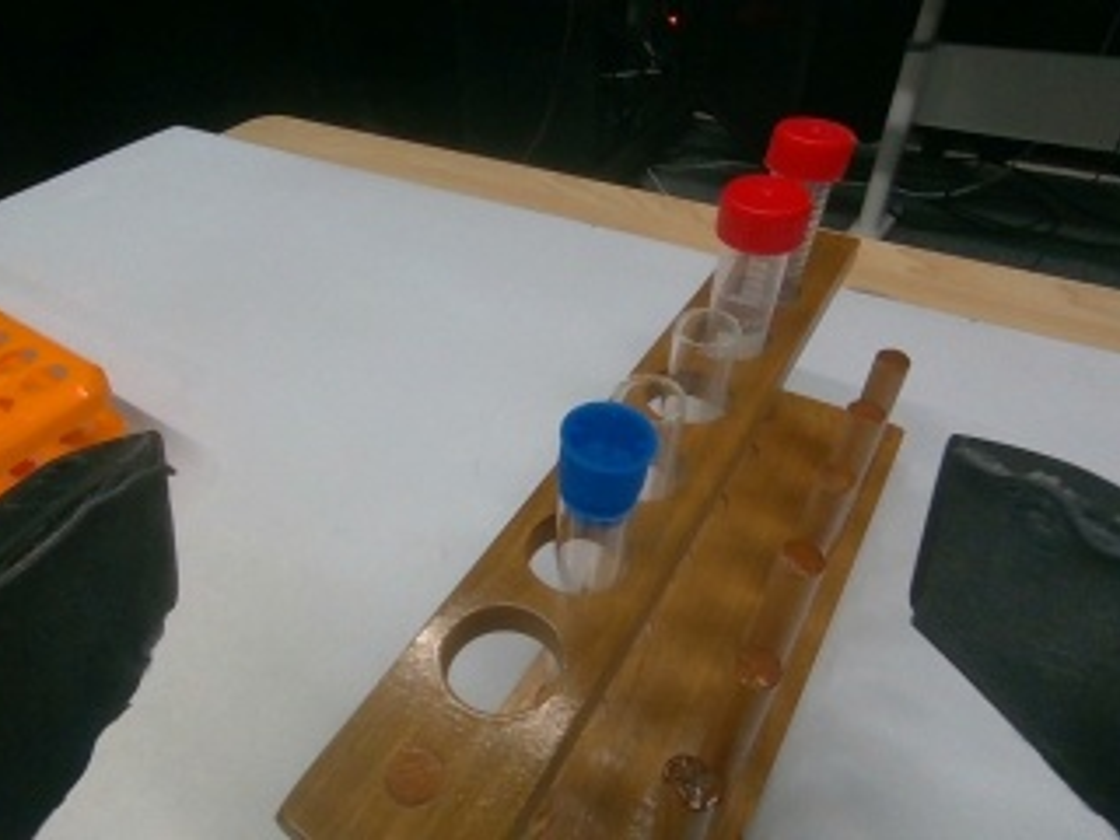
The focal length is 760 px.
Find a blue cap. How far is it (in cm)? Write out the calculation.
Pixel: (607, 432)
Opposite edges: (609, 404), (609, 519)
Size in pixels = 519 - 404 = 115 px
Real size ≈ 2.0 cm
Depth = focal length × real size / size in pixels = 760 × 2.0 / 115 = 13.2 cm
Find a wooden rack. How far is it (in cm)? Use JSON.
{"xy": [628, 708], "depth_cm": 20.7}
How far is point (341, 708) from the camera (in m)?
0.229
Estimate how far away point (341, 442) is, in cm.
32.2
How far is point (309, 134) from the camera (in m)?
0.658
